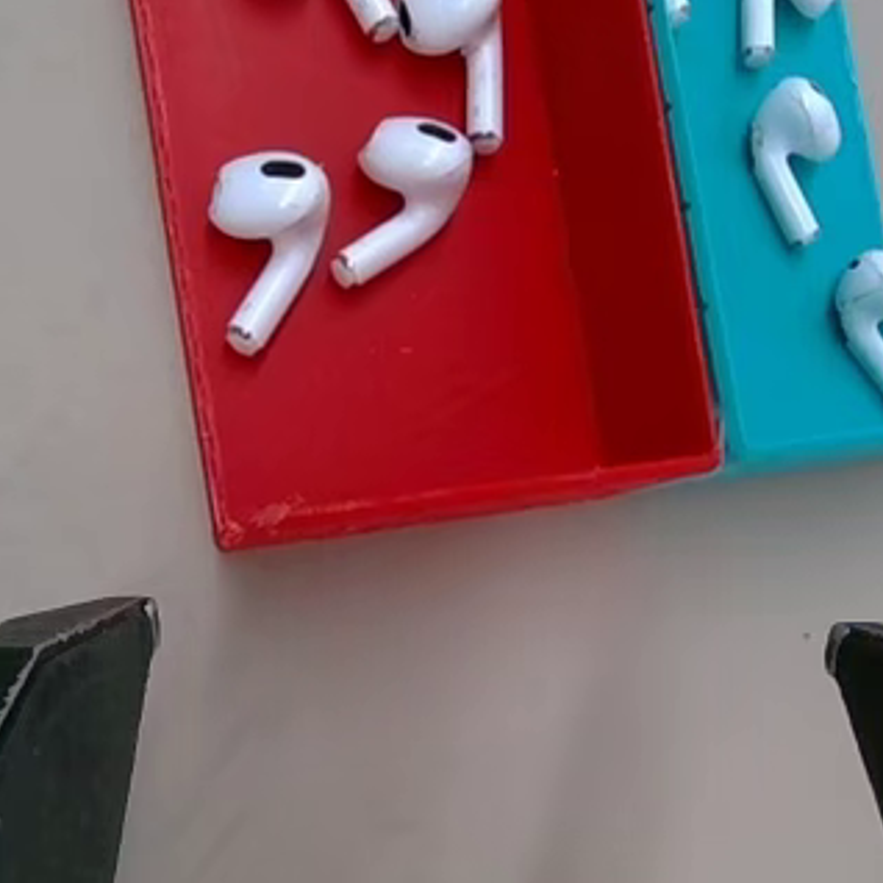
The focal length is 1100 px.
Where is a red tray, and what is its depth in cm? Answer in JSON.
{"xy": [520, 367], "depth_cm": 18.6}
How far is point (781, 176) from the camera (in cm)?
20.5
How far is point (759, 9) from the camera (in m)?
0.207
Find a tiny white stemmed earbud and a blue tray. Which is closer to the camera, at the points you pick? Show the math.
Tiny white stemmed earbud: pixel (273, 195), depth: about 16.1 cm
Blue tray: pixel (798, 404), depth: about 20.7 cm
Depths: 16.1 < 20.7
Closer: tiny white stemmed earbud
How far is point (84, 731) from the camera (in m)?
0.084
